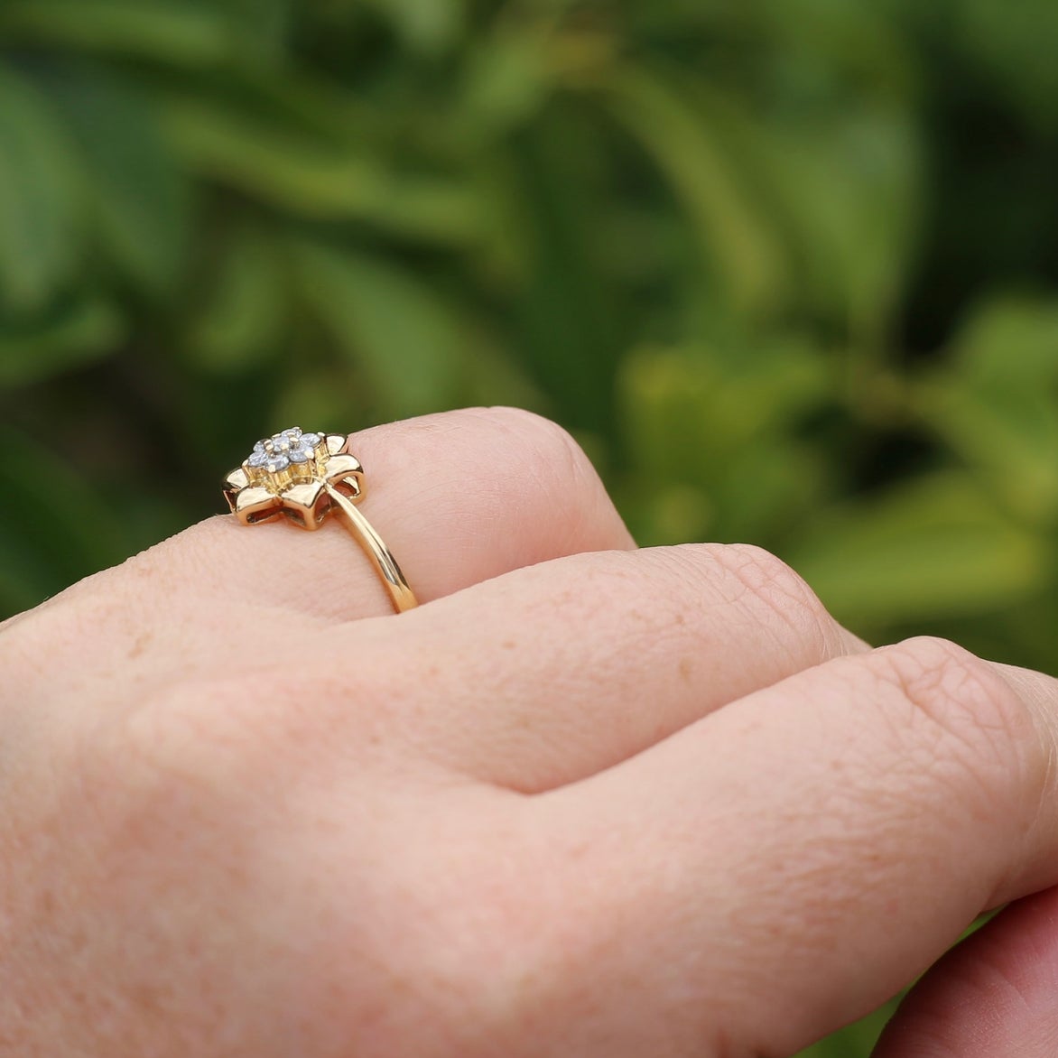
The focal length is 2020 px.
The distance between the camera and the gold ring @ (x=312, y=495) comes out to seventeen centimetres.
